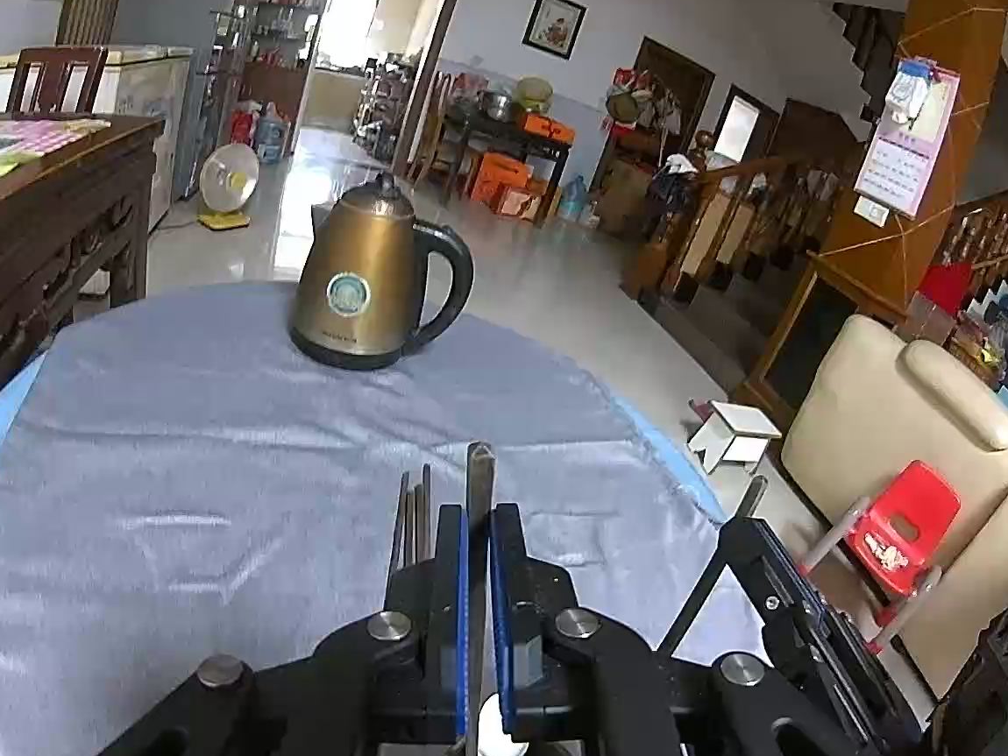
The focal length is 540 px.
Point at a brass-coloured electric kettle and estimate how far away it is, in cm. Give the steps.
Pixel: (360, 296)
Edge pixels: (305, 353), (422, 221)
Size in the image = √((422 − 305)² + (353 − 221)²) = 176 px
Actual size ≈ 21.9 cm
Distance from the camera = focal length × actual size ÷ size in the image = 540 × 21.9 ÷ 176 = 67.2 cm
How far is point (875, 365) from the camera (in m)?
1.540
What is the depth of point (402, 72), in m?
4.314
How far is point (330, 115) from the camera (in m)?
4.486
